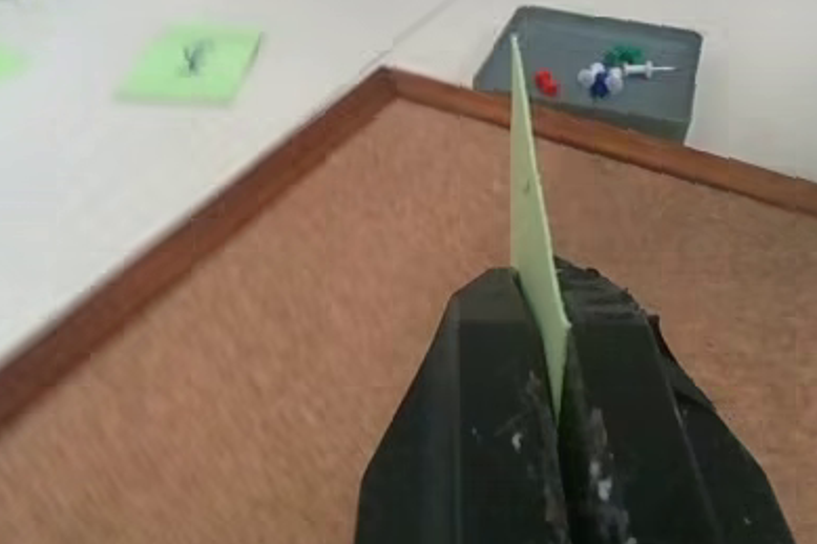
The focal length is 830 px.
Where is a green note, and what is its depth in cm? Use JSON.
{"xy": [196, 61], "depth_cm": 36.8}
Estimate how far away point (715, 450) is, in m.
0.066
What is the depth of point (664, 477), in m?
0.061
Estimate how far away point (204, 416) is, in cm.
19.6
